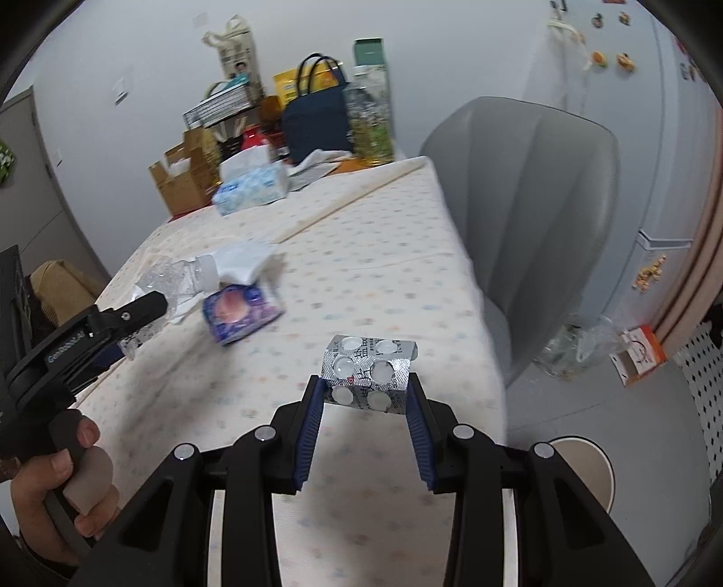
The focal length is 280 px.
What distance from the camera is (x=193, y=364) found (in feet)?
0.778

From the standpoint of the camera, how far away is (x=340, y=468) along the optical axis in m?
0.159

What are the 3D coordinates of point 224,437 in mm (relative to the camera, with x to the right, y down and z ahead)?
(-107, 100, 182)

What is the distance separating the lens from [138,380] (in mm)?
232

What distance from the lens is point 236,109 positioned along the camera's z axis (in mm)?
640

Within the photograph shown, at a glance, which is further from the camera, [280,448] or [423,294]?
[423,294]

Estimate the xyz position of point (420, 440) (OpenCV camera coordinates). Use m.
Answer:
(0.020, 0.045, 0.087)

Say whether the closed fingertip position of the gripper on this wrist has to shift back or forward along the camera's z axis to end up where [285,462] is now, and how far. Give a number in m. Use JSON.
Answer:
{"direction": "back", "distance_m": 0.059}

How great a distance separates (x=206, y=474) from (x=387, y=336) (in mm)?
181

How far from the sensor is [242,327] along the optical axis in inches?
9.44

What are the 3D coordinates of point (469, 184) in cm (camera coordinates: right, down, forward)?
(24.4, -28.2, 54.8)

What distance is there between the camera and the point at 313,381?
0.115 m

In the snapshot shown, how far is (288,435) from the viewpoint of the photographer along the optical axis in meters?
0.080

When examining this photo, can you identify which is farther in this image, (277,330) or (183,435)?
(277,330)

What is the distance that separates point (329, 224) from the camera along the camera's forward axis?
373mm

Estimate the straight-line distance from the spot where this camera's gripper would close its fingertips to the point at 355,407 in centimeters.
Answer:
1.1

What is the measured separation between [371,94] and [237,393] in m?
0.557

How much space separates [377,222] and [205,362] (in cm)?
26.9

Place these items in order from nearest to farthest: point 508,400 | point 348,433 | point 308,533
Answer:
point 308,533 < point 348,433 < point 508,400

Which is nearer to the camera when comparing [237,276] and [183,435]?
[183,435]

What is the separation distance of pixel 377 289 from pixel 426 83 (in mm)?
877

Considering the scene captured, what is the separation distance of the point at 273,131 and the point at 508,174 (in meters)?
0.731

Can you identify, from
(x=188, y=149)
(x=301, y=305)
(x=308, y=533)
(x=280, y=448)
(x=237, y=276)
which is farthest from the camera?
(x=188, y=149)

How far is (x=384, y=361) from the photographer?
0.122 m

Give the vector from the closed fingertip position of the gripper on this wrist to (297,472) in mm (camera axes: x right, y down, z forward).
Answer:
(-20, 10, -60)

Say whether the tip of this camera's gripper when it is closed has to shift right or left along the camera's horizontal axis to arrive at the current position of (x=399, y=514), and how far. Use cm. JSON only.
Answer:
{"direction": "right", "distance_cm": 2.2}

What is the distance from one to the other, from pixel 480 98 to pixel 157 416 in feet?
2.628
